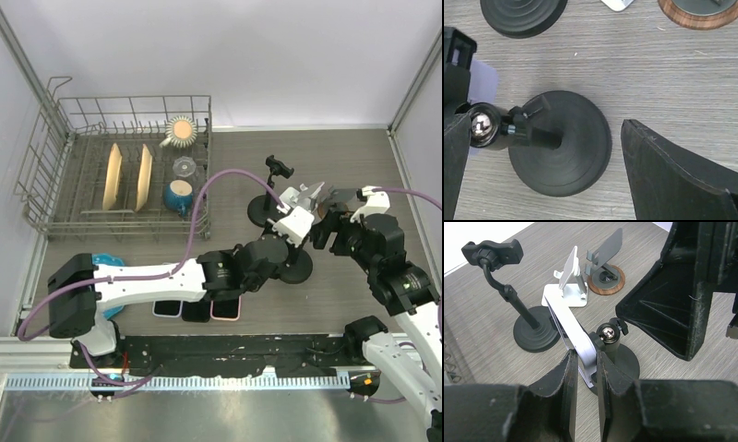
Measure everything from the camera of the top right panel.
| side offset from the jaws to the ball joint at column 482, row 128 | left 3.7 centimeters |
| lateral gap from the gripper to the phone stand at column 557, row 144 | right 1.0 centimeters |
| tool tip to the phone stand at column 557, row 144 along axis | 8.3 centimeters |
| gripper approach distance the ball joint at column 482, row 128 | 1.9 centimeters |
